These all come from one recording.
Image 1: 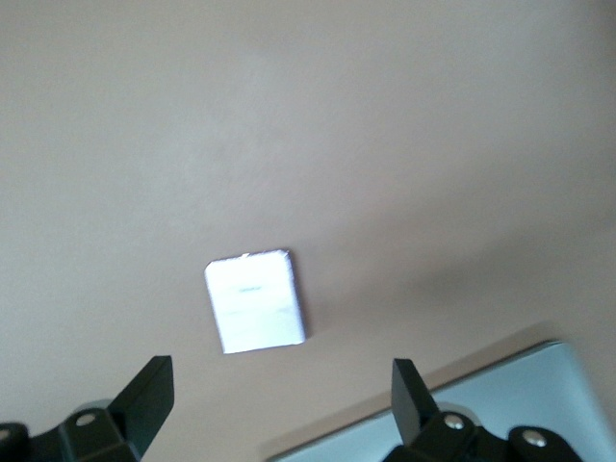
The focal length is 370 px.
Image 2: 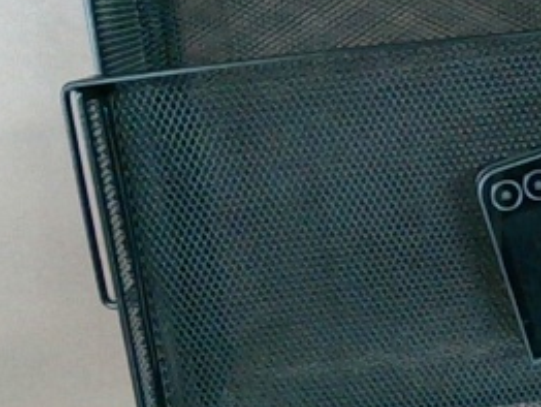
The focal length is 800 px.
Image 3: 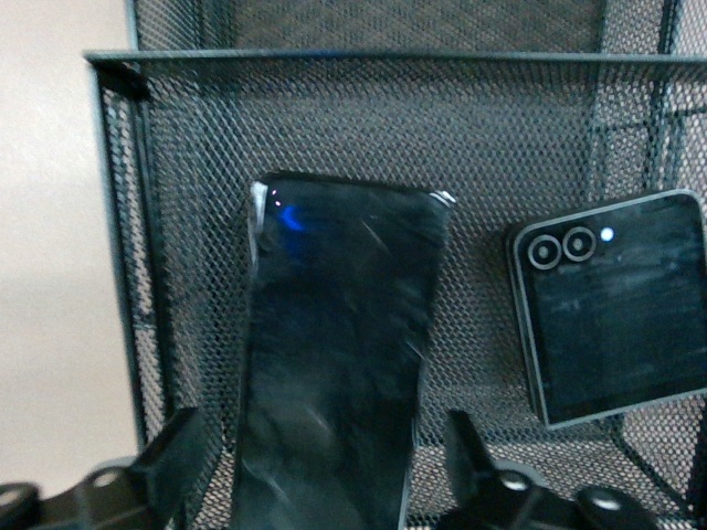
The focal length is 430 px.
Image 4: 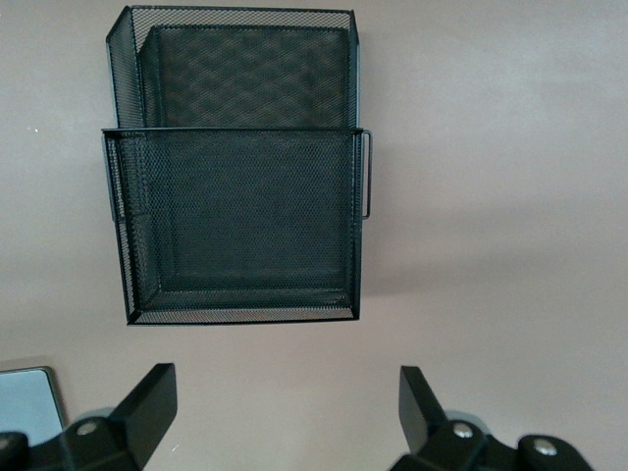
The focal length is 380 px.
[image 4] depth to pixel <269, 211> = 512 mm
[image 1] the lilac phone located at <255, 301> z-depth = 334 mm
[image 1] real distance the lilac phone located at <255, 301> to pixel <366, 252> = 108 mm
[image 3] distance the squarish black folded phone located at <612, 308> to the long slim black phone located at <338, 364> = 107 mm
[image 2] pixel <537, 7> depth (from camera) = 410 mm
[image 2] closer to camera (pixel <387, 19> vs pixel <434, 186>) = Pixel <434, 186>
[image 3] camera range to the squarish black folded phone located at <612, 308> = 162 mm
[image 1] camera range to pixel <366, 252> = 330 mm
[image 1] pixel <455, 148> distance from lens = 313 mm
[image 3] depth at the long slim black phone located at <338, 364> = 155 mm
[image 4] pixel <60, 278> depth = 533 mm
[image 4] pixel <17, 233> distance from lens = 517 mm
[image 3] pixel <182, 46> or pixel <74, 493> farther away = Pixel <182, 46>
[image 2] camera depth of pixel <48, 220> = 461 mm
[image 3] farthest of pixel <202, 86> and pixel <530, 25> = Pixel <530, 25>
